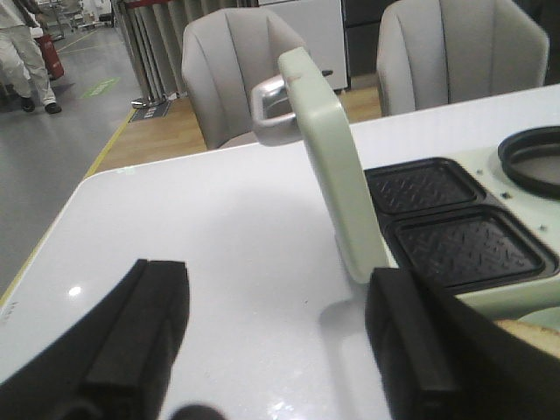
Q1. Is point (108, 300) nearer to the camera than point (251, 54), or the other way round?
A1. Point (108, 300)

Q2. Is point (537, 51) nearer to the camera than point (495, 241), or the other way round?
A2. Point (495, 241)

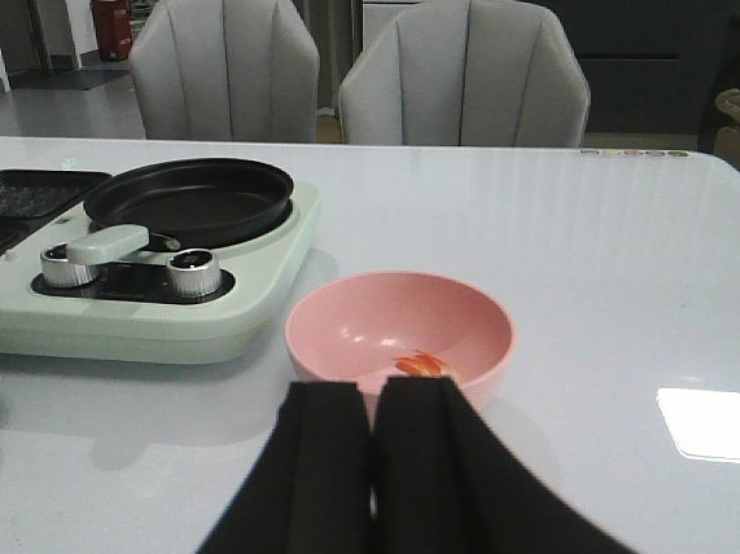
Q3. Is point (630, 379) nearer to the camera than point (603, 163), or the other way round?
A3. Point (630, 379)

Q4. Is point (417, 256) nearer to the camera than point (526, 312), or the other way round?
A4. Point (526, 312)

